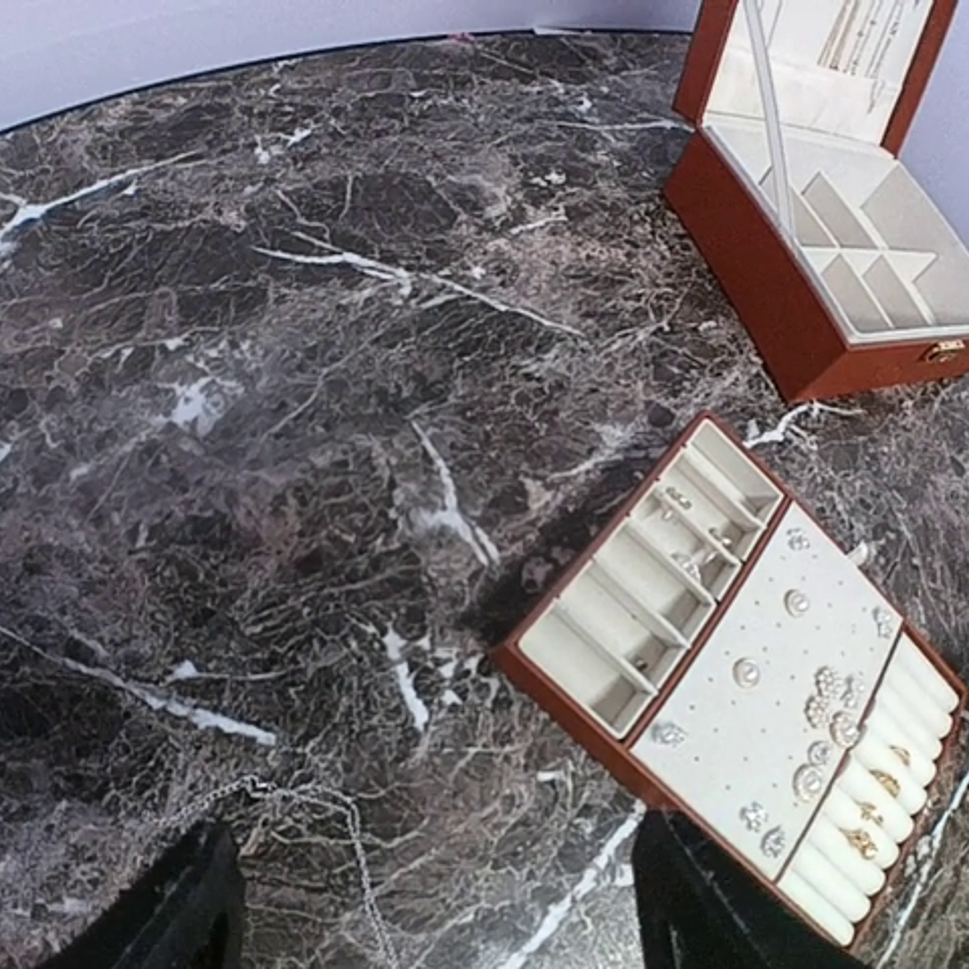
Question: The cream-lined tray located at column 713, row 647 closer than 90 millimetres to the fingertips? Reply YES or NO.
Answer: NO.

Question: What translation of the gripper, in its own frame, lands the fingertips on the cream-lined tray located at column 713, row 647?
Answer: 112 millimetres to the right, then 76 millimetres down, then 148 millimetres forward.

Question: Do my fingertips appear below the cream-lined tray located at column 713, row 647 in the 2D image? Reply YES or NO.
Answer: YES.

